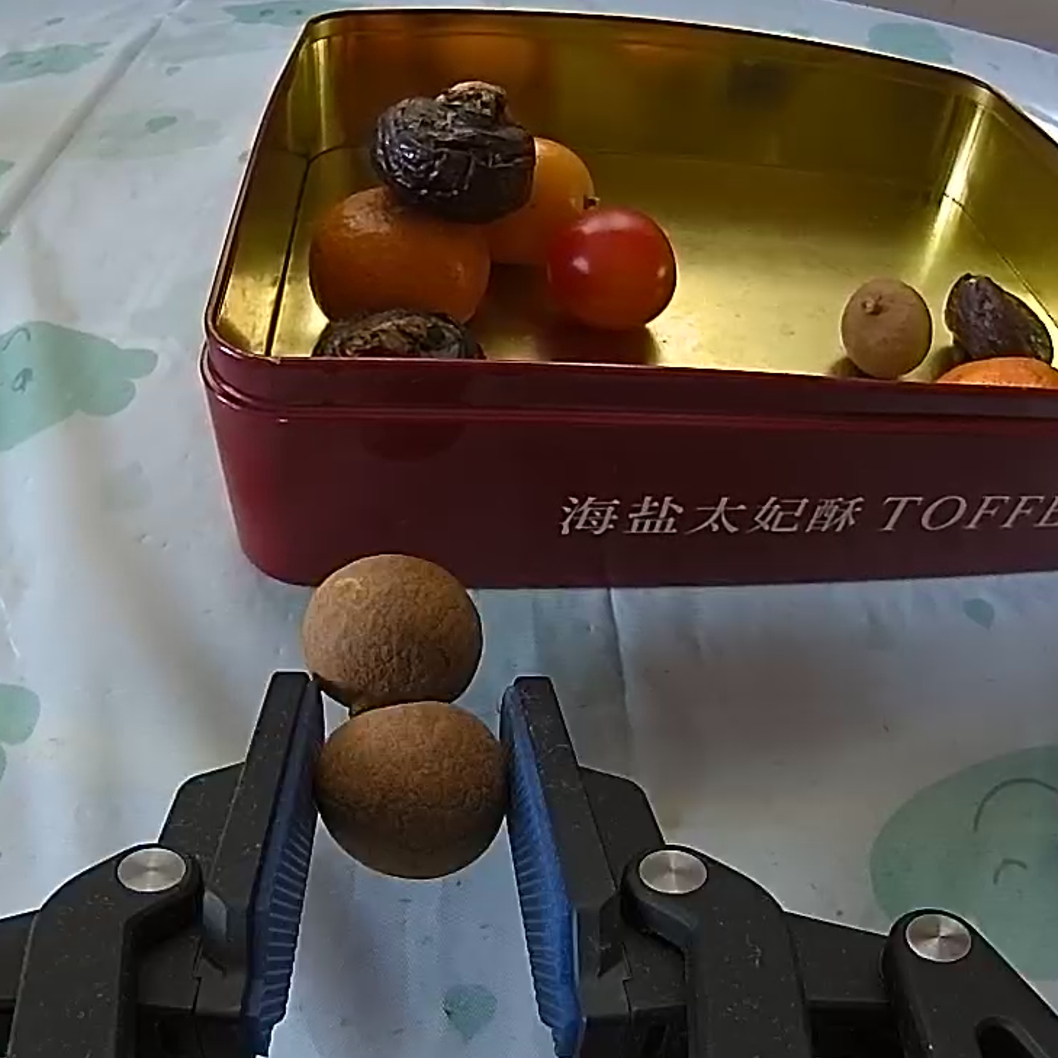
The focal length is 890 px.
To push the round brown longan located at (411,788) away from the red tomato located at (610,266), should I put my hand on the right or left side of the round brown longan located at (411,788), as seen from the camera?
right
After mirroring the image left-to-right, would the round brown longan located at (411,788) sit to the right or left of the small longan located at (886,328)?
right
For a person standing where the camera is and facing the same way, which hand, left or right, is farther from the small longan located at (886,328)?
left
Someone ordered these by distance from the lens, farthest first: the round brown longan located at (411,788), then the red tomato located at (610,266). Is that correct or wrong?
wrong
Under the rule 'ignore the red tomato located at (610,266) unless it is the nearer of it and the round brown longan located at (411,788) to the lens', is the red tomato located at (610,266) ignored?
yes
